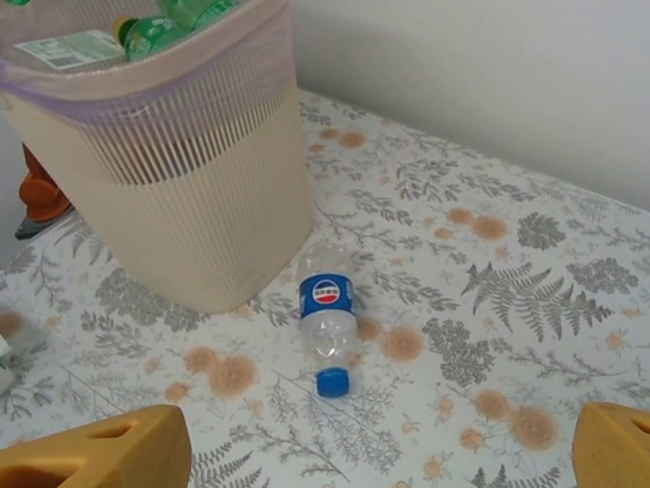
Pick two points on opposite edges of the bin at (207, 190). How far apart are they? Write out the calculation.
Real size ≈ 24.2 cm
Edges: (26, 144), (298, 113)
Size in pixels = √((298 − 26)² + (144 − 113)²) = 274 px
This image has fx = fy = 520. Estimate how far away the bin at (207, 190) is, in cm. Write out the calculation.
Distance from the camera = focal length × real size / size in pixels = 520 × 24.2 / 274 = 45.9 cm
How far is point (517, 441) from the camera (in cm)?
45.6
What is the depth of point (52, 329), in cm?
57.3
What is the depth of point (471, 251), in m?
0.613
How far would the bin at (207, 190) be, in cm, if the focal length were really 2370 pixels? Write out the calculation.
Distance from the camera = focal length × real size / size in pixels = 2370 × 24.2 / 274 = 209.3 cm
